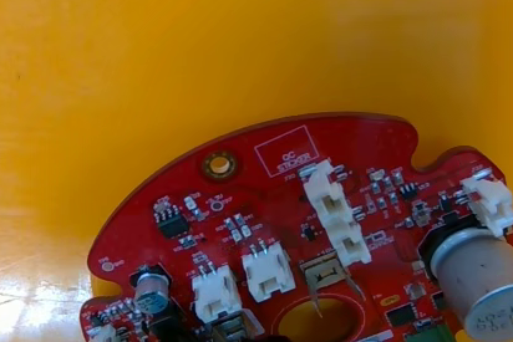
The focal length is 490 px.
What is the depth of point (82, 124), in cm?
9.4
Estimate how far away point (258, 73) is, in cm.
9.4
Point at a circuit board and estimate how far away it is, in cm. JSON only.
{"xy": [234, 200], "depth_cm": 9.2}
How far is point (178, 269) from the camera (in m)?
0.097
